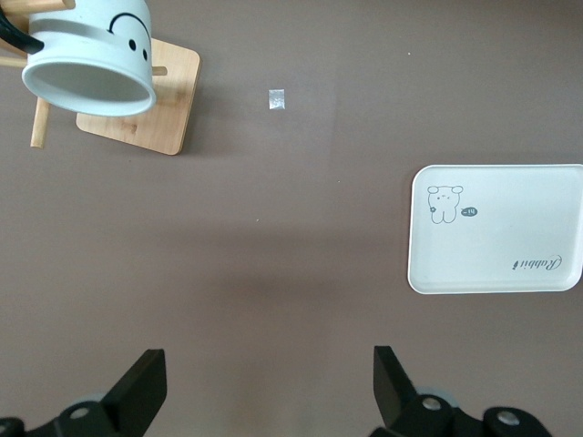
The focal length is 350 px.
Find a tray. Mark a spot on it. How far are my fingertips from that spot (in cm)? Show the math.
Where the fingertips would meet: at (272, 355), depth ≈ 16.4 cm
Tray: at (496, 228), depth ≈ 59.1 cm
Ahead = object depth − fingertip depth = 59.1 − 16.4 = 42.7 cm
Right of the fingertips ≈ 35.2 cm
Down from the fingertips ≈ -5.3 cm
Total distance = √(ahead² + right² + down²) = √(42.7² + 35.2² + (-5.3)²) = 55.6 cm
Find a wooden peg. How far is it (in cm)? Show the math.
Location: (43, 106)
Edge pixels: (37, 147), (43, 100)
Span in pixels = √((43 − 37)² + (147 − 100)²) = 47 px
True span ≈ 4.3 cm
Distance = focal length × true span / span in pixels = 350 × 4.3 / 47 = 32.0 cm
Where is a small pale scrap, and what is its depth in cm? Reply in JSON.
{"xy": [276, 95], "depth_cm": 54.6}
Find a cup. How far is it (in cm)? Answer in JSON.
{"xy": [89, 50], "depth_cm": 25.3}
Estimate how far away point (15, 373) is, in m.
0.608
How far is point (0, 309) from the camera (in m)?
0.589
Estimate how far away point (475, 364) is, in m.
0.634
